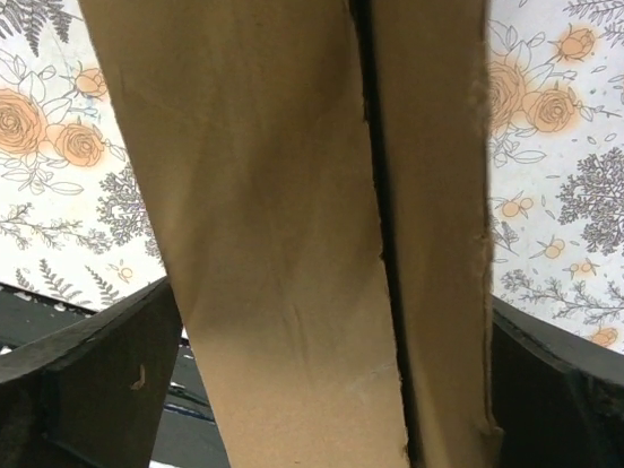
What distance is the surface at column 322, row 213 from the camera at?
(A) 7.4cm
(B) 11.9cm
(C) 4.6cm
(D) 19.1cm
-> B
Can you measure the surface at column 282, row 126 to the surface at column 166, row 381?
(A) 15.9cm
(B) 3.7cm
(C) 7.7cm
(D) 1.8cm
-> C
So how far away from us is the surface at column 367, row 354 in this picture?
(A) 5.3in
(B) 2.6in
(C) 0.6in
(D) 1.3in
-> A
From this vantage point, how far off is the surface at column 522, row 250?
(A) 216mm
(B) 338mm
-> B
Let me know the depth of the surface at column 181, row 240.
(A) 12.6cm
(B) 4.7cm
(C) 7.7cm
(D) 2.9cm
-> A
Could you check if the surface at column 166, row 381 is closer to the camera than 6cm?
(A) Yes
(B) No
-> B
